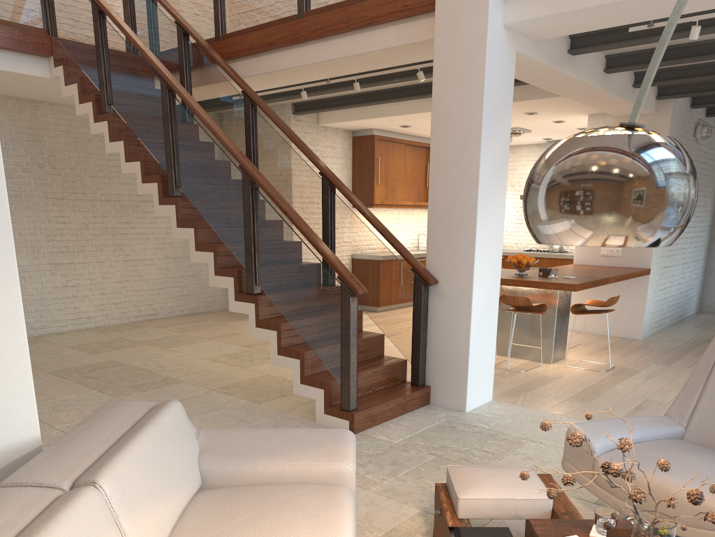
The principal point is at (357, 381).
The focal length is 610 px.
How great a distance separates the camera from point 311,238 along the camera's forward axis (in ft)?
14.2

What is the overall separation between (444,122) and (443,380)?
1.99 m

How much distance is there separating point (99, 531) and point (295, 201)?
4.41 meters

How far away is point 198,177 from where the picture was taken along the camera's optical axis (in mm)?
5077

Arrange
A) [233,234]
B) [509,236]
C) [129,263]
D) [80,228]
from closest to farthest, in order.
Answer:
[233,234], [80,228], [129,263], [509,236]

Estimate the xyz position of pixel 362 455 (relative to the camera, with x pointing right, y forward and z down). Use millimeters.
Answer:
(35, 4061, 489)

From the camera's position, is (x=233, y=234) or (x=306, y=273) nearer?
(x=306, y=273)

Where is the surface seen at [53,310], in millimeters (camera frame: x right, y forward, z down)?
(-4007, 8022, -939)

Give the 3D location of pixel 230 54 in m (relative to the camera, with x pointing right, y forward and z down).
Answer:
(-1.28, 6.11, -3.28)

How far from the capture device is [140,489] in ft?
6.88

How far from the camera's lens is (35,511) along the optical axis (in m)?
1.73

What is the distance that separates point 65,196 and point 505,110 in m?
5.91

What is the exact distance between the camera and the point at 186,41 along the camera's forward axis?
6160 millimetres

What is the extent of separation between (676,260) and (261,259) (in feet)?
21.6

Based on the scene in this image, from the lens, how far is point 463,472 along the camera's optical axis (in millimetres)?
2787

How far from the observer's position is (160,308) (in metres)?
9.24

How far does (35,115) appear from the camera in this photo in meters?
7.44

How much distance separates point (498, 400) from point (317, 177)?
253 cm

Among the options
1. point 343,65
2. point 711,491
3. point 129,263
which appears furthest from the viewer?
point 129,263

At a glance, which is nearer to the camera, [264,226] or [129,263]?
[264,226]

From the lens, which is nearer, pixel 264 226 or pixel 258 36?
pixel 264 226

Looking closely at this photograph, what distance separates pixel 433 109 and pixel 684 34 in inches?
79.9

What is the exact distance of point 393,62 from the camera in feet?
17.9
